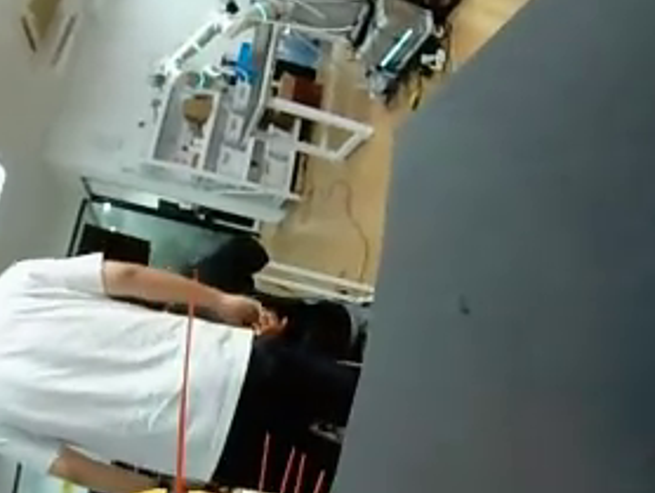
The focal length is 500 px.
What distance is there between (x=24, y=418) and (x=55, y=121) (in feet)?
14.062

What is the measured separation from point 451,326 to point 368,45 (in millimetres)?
2311

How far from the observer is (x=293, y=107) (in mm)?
2968

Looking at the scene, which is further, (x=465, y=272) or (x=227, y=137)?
(x=227, y=137)

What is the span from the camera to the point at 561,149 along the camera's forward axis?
1.097 ft

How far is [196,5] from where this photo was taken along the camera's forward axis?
15.478 ft

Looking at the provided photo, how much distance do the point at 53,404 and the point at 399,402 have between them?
77.2 cm

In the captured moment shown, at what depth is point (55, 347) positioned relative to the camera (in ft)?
2.965

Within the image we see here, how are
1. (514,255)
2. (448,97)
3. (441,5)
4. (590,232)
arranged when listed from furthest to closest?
1. (441,5)
2. (448,97)
3. (514,255)
4. (590,232)

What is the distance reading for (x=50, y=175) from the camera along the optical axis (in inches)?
175.05

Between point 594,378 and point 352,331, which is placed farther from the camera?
point 352,331

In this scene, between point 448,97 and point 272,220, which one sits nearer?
point 448,97

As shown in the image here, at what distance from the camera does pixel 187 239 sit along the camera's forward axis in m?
5.211

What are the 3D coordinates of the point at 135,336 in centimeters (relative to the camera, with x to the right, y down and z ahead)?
(-40.0, 19.0, 97.8)

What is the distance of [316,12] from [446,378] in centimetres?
258.4

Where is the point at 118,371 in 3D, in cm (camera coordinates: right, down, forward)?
(-42.3, 26.0, 93.8)

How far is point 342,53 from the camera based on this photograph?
4094mm

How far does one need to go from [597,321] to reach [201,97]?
15.544 feet

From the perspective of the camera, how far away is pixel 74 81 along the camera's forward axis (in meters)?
4.321

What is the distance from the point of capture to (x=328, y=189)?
3.811m

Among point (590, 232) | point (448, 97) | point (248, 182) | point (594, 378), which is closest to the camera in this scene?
point (594, 378)

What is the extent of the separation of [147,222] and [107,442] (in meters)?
4.546

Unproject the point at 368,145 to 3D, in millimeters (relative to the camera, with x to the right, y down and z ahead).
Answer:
(279, -634, 3116)
